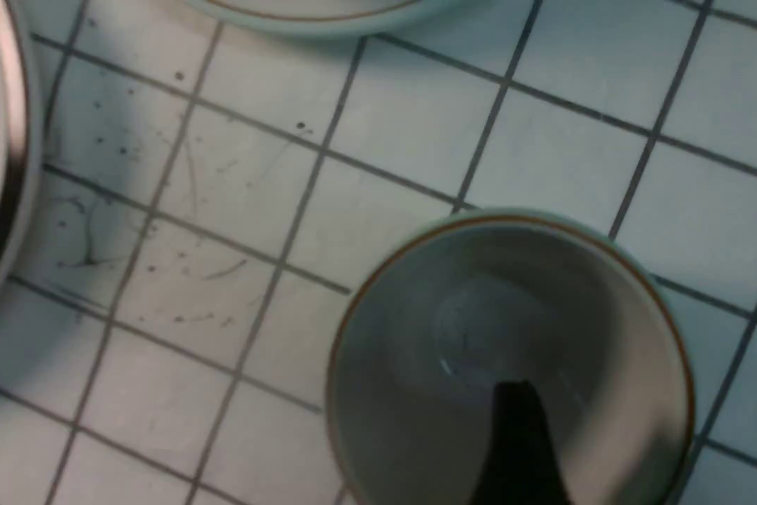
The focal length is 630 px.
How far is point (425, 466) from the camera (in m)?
0.156
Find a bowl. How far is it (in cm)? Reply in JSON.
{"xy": [505, 299], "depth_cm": 19.9}
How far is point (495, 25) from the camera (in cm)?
20.2
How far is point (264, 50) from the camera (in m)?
0.212
